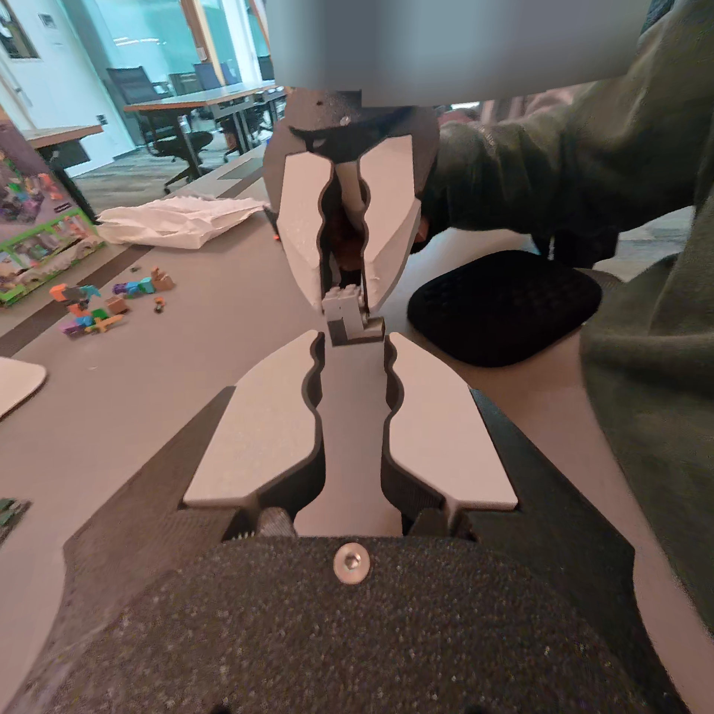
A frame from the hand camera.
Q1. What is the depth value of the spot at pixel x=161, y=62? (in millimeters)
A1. around 4296 millimeters

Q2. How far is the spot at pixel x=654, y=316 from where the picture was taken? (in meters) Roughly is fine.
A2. around 0.19 meters

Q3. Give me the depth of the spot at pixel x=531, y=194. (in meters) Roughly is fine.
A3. around 0.28 meters

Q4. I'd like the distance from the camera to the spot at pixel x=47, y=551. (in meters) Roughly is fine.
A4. around 0.18 meters

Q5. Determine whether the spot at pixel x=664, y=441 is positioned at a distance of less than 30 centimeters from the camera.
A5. yes

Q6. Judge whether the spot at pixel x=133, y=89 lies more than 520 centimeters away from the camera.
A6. no

